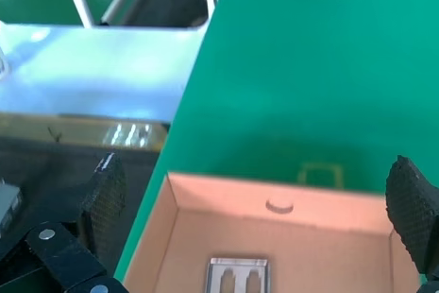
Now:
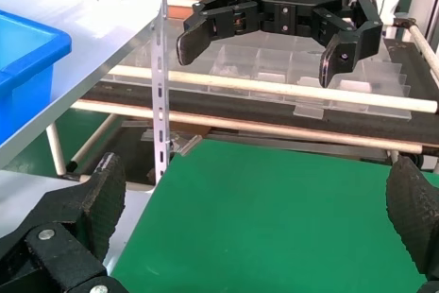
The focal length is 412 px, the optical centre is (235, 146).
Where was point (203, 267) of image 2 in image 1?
[296, 93]
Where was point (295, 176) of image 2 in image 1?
out of view
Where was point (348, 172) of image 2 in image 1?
out of view
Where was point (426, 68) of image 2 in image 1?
out of view
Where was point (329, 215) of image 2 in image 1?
out of view
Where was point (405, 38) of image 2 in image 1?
out of view
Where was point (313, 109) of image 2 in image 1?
out of view
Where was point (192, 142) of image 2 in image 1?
out of view
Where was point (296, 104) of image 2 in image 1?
out of view
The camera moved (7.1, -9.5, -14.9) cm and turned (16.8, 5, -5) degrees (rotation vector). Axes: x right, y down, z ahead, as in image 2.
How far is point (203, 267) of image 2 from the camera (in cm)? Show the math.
Same point in image 1: (296, 93)
Lens distortion: small
With the camera's turn undone = (296, 93) rotated by (-16.8, -5, 5) degrees = (259, 219)
Disparity in x = 259 - 203 = 56 px
Pixels from centre = 259 - 235 = 24 px
Depth = (focal length × move right - pixels from centre × move ahead) / disparity = (412 × 7.1 - 24 × (-14.9)) / 56 = (2925.2 - (-357.6)) / 56 = 3282.8 / 56 = 58.6 cm
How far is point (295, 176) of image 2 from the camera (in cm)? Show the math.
Same point in image 1: out of view, so can't triangulate
Depth by eye ≈ 77.7 cm
